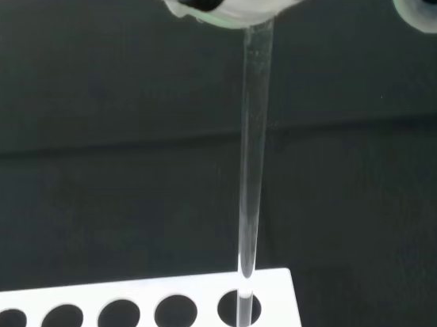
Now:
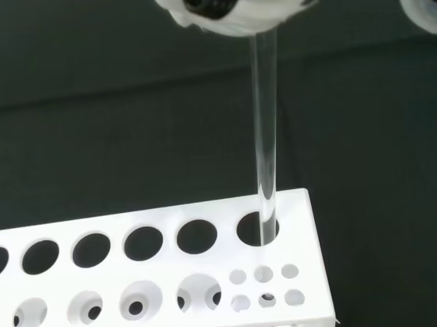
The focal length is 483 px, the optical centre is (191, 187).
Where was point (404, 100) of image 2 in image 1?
[375, 180]
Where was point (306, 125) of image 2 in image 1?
[281, 196]
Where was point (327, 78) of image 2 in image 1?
[302, 152]
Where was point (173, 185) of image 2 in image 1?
[146, 249]
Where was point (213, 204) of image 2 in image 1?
[193, 280]
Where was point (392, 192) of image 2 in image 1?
[365, 270]
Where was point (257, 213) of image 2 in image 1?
[236, 291]
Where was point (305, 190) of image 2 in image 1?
[288, 270]
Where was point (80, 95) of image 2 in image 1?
[55, 148]
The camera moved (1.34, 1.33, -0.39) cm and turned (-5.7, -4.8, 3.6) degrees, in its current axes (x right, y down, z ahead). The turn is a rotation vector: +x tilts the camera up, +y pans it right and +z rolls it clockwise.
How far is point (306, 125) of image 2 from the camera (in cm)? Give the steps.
Match in image 1: (281, 196)
Lens distortion: small
Corrected for the turn = (281, 196) rotated by (5.7, 4.8, -3.6) degrees = (323, 140)
Disparity in x = 323 - 306 = 17 px
Pixels from centre = 323 - 191 = 132 px
Depth = (focal length * move right - pixels from centre * move ahead) / disparity = (483 * 1.34 - 132 * (-0.39)) / 17 = (647.22 - (-51.48)) / 17 = 698.7 / 17 = 41.1 cm
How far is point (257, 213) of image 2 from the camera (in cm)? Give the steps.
Match in image 1: (236, 291)
Lens distortion: small
Corrected for the turn = (236, 291) rotated by (5.7, 4.8, -3.6) degrees = (281, 238)
Disparity in y = 238 - 213 = 25 px
Pixels from centre = 238 - 187 = 51 px
Depth = (focal length * move down - pixels from centre * move ahead) / disparity = (483 * 1.33 - 51 * (-0.39)) / 25 = (642.39 - (-19.89)) / 25 = 662.28 / 25 = 26.5 cm
